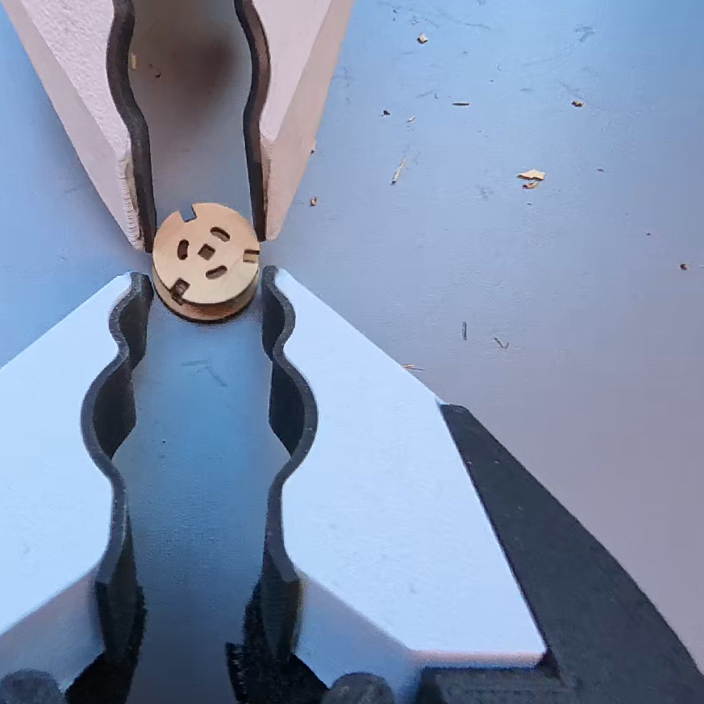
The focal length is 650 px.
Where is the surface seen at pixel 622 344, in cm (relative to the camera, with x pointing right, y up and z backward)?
(6.2, 0.2, -17.7)

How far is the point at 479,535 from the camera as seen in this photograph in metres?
0.081

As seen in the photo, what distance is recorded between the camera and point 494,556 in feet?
0.257

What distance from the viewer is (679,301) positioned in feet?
0.606

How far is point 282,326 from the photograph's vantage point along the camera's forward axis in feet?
0.389

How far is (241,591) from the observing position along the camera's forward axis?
0.137 m

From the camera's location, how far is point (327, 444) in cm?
9.0

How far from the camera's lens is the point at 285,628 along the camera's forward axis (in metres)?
0.075

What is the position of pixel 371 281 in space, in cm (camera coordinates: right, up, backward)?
(0.3, 1.7, -16.5)

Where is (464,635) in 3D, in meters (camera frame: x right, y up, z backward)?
(0.010, -0.028, -0.069)

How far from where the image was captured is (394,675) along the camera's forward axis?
0.217ft

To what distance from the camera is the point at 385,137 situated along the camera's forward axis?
0.177 meters
